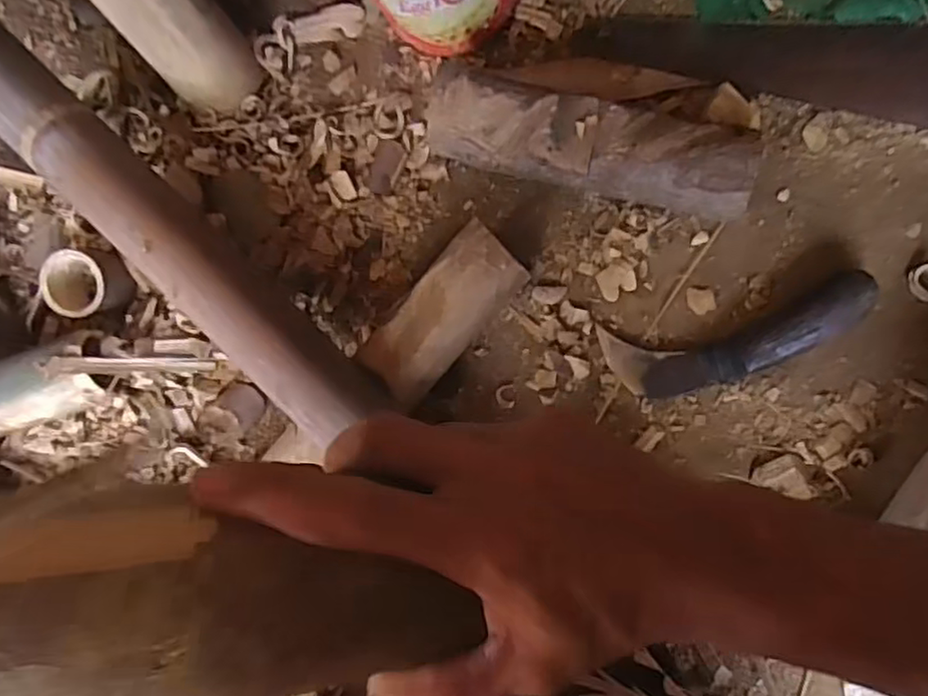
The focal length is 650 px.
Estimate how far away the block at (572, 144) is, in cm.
54.9
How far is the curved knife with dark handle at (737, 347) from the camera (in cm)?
54.4
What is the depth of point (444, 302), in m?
0.540
